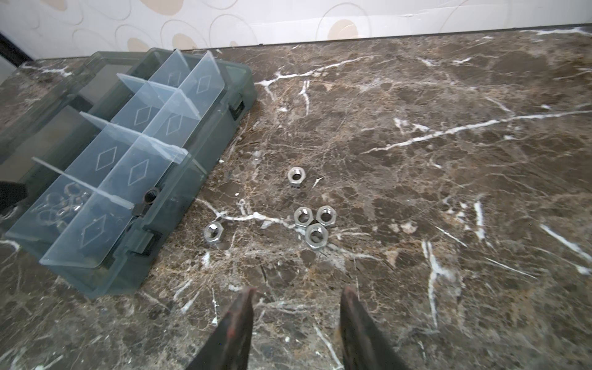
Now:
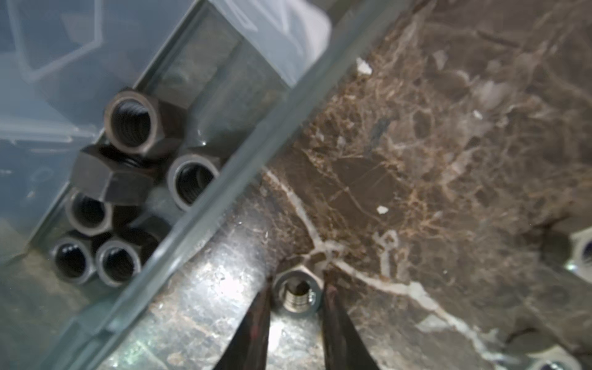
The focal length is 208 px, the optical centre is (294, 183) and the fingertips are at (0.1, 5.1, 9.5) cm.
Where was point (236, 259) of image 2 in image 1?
[188, 234]
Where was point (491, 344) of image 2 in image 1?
[289, 222]
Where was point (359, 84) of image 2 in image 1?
[221, 165]
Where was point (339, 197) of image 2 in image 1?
[222, 196]
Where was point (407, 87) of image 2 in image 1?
[234, 160]
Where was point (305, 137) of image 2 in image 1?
[207, 184]
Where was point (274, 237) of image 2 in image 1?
[201, 219]
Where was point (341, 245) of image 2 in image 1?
[226, 211]
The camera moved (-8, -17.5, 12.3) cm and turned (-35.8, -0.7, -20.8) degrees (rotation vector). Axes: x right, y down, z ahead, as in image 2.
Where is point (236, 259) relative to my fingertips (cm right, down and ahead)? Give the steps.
In image 1: (188, 234)
Lens distortion: small
With the camera's turn undone = (188, 234) rotated by (35.8, 0.7, 20.8) degrees = (193, 55)
Shift in y = 55 - 259 = -204 px
Pixels from centre = 55 - 183 = -128 px
Depth = (focal length * move down - pixels from centre * move ahead) / shift = (208 * (-17.5) - (-128) * 12.3) / (-204) = (-3640 - (-1574.4)) / (-204) = -2065.6 / (-204) = 10.1 cm
Right of the camera: about -2.9 cm
Down from the camera: about 3.5 cm
Offset = (right, down, depth) - fingertips = (-2.9, 3.5, 10.1) - (0.1, 5.1, 9.5) = (-3.0, -1.6, 0.6) cm
If I closed now, would that point be between the fingertips? maybe
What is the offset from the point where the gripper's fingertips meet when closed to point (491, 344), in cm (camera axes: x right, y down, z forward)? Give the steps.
In image 1: (289, 222)
Lens distortion: small
With the camera's turn undone = (289, 222) rotated by (35.8, 0.7, 20.8) degrees = (302, 84)
Shift in y = 84 - 344 = -260 px
Pixels from centre = 84 - 183 = -99 px
Depth = (focal length * move down - pixels from centre * move ahead) / shift = (208 * (-17.5) - (-99) * 12.3) / (-260) = (-3640 - (-1217.7)) / (-260) = -2422.3 / (-260) = 9.3 cm
Right of the camera: about 8.8 cm
Down from the camera: about 6.8 cm
Offset = (right, down, depth) - fingertips = (8.8, 6.8, 9.3) - (0.1, 5.1, 9.5) = (8.7, 1.7, -0.2) cm
If I closed now, would that point be between the fingertips? no
